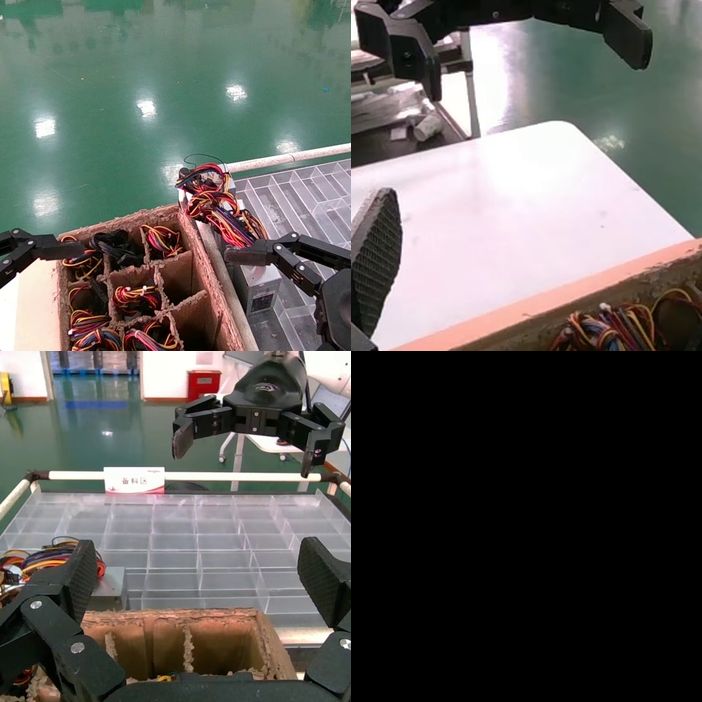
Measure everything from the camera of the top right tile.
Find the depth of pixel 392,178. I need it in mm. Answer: 1118 mm
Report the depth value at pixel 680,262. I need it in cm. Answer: 50.1 cm
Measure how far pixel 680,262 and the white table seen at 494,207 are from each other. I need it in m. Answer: 0.558 m
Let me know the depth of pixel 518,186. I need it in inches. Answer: 42.3 in
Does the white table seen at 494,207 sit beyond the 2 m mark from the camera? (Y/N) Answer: N
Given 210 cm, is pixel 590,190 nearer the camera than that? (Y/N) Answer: Y
